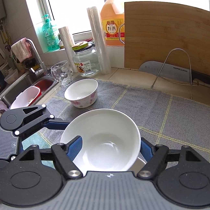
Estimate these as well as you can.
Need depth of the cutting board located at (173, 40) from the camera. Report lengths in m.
0.289 metres
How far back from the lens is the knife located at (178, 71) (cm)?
31.4 centimetres
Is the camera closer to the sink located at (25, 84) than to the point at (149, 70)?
No
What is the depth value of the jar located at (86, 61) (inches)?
18.8 inches
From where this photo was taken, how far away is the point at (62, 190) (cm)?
4.1 centimetres
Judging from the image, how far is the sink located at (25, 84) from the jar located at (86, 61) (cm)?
74.9 centimetres
